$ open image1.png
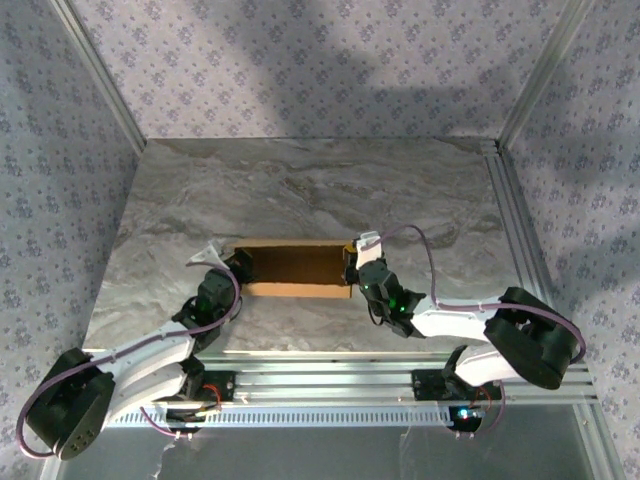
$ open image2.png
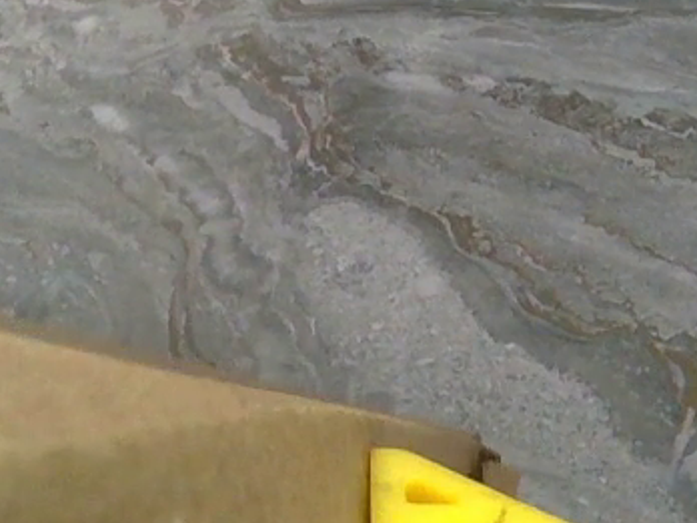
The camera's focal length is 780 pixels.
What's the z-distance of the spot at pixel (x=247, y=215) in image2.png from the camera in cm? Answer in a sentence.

The depth is 33.1 cm.

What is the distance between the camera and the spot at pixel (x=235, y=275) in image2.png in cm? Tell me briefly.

30.7 cm, roughly.

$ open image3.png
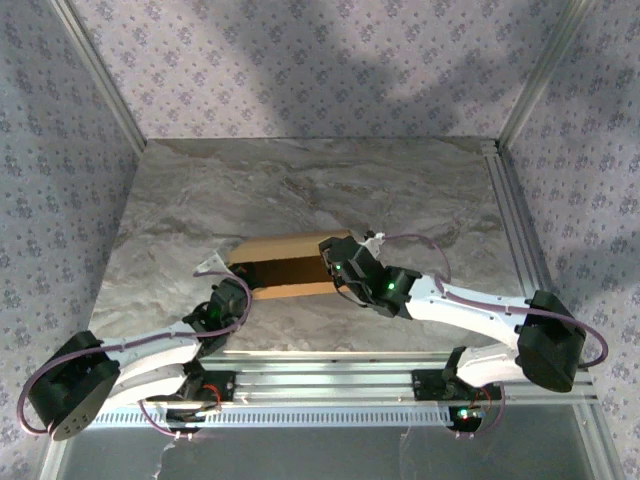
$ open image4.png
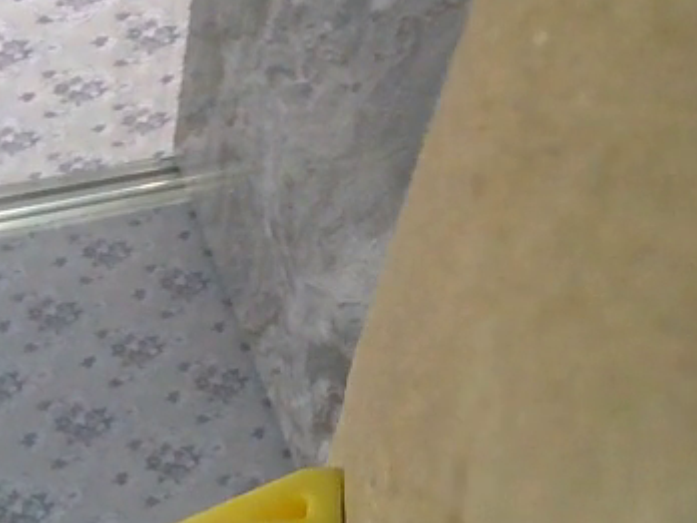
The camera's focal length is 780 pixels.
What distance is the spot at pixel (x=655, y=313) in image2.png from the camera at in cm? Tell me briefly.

27.2 cm from the camera.

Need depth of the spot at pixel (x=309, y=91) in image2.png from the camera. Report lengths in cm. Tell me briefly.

Approximately 39.1 cm.

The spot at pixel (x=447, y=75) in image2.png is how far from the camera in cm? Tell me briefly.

Somewhere near 38.8 cm.

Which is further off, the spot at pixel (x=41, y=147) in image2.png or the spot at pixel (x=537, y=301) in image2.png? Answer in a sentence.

That's the spot at pixel (x=41, y=147) in image2.png.

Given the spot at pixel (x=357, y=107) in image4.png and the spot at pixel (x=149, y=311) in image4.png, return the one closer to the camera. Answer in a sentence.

The spot at pixel (x=357, y=107) in image4.png is nearer the lens.

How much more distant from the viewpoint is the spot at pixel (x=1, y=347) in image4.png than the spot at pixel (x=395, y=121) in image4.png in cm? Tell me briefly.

Around 31.3 cm deeper.

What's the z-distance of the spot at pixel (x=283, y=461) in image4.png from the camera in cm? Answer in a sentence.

That's 73.7 cm.

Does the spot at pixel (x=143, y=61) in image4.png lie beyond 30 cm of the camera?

yes

